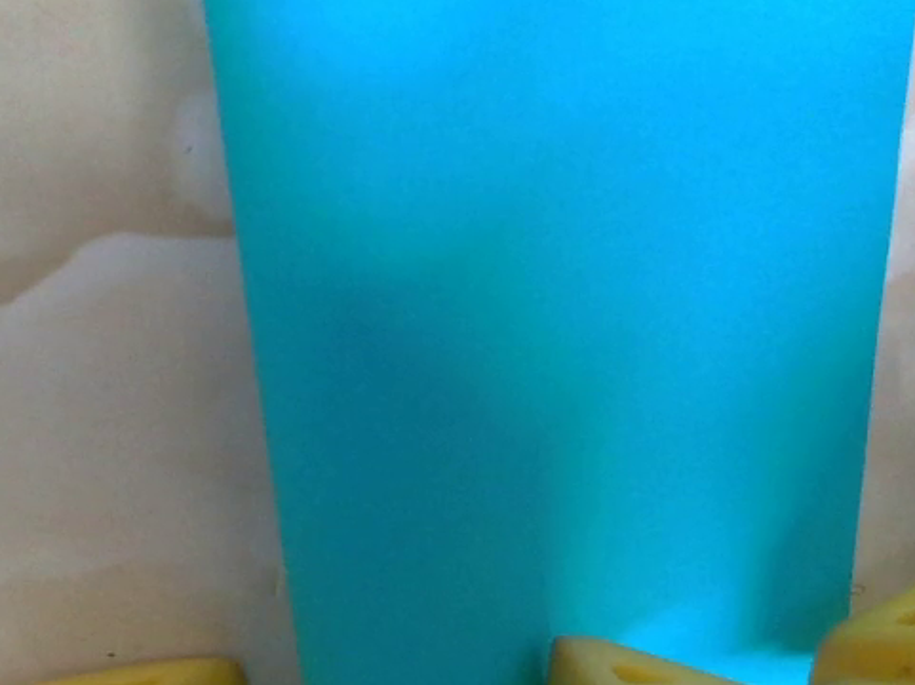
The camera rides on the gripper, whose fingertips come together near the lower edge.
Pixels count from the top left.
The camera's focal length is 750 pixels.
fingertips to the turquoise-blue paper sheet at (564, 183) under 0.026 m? No
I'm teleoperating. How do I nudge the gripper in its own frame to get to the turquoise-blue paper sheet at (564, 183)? Right: 0.018 m, up: 0.058 m, forward: 0.008 m
